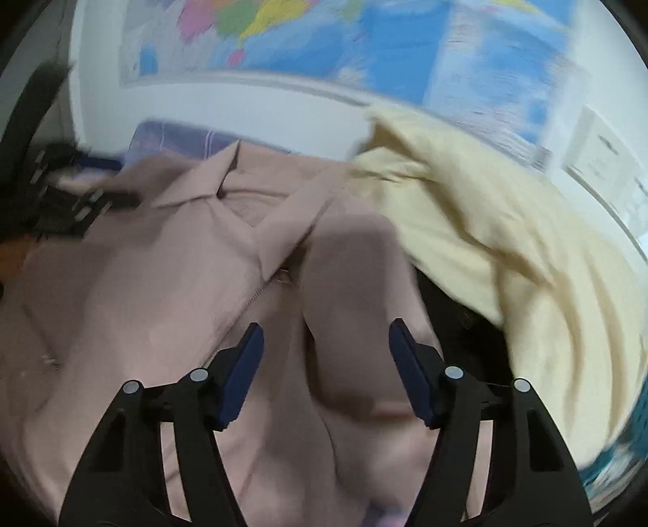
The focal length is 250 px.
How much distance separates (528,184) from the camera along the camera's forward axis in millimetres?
117

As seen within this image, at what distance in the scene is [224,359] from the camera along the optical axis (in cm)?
8.0

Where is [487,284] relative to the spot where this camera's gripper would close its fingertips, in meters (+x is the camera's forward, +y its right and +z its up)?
(0.017, 0.112, 0.022)

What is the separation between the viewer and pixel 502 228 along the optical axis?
132 millimetres

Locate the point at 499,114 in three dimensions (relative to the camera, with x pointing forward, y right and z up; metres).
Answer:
(0.153, 0.157, 0.133)

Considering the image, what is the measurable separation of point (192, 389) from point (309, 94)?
27.5 centimetres

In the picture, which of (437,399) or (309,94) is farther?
(309,94)

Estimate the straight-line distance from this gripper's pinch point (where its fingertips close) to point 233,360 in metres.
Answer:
0.060

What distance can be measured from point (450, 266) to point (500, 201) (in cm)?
5.7

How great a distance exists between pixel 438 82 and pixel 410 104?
37 millimetres

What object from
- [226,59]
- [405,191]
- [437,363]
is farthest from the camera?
[226,59]

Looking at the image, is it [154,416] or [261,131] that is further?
[261,131]

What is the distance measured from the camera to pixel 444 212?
0.163 metres

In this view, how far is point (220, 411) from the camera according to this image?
0.198ft

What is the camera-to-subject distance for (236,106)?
0.270 m

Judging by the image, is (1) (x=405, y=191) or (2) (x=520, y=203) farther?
(1) (x=405, y=191)

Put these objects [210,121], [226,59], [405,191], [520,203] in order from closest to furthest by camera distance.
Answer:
[520,203], [405,191], [226,59], [210,121]

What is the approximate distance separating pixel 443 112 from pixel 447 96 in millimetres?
17

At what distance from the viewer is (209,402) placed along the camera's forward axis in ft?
0.204

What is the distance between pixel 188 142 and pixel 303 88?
0.221 meters

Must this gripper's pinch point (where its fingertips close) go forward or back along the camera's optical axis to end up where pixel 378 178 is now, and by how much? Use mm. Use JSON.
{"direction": "forward", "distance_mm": 52}

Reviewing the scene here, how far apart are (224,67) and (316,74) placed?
143 mm

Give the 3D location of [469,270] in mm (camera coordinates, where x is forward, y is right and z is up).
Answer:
(153, 101, -5)

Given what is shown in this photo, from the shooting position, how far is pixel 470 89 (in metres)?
0.153

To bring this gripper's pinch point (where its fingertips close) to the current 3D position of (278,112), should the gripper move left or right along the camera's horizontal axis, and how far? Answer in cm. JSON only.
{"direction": "left", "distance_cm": 5.4}

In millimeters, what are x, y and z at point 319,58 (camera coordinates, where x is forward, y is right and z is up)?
(193, -5, 209)

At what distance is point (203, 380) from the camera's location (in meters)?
0.067
